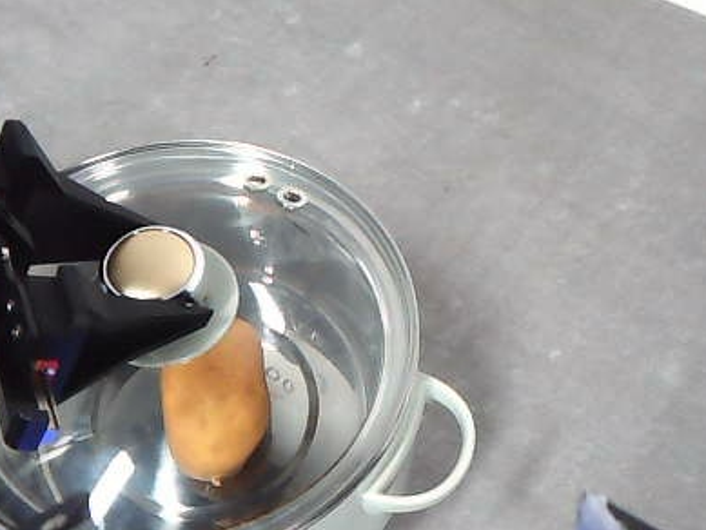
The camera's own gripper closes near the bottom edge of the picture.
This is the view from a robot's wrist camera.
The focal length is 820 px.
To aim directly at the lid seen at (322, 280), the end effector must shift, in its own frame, down.
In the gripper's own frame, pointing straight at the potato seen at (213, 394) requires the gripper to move down.
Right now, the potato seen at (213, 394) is 28.6 cm from the gripper tips.
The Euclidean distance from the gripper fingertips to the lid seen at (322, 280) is 32.9 cm.
